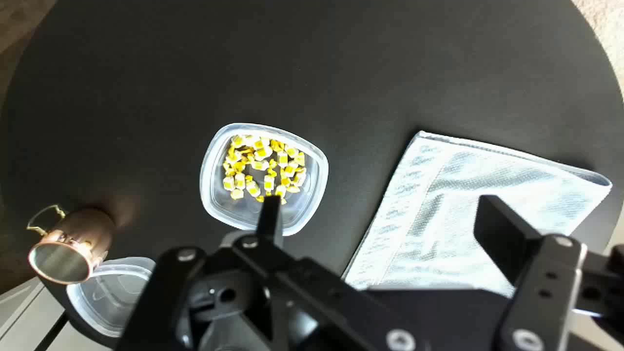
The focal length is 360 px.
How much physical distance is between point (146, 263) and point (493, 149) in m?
0.620

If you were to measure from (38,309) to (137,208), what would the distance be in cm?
117.0

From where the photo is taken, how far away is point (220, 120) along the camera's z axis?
1.710ft

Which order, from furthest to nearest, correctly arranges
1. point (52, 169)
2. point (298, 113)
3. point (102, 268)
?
1. point (102, 268)
2. point (52, 169)
3. point (298, 113)

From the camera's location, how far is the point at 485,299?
0.303ft

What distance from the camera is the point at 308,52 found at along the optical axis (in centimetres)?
47.2

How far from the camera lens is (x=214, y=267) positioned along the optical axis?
111 mm

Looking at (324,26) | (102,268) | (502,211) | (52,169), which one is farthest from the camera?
(102,268)

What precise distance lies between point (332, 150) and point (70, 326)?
1279 millimetres

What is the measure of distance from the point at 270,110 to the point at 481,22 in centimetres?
29.8

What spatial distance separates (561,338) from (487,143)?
525 millimetres

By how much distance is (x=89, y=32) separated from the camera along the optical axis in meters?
0.460

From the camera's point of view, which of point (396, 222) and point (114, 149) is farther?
point (396, 222)

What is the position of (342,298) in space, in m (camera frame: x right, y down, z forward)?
(0.007, 0.028, 0.084)

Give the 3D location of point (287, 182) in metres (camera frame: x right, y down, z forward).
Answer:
(-0.041, 0.008, 0.557)

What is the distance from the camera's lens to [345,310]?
7.9cm

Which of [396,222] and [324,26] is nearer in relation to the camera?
[324,26]

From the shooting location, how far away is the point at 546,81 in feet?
1.621

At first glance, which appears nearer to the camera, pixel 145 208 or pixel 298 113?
pixel 298 113

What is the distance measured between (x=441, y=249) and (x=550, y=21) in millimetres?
388

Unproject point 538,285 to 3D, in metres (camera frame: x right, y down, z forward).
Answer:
(0.055, 0.027, 0.088)

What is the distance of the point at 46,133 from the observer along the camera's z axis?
53.0 centimetres

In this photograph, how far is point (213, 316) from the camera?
0.114 metres
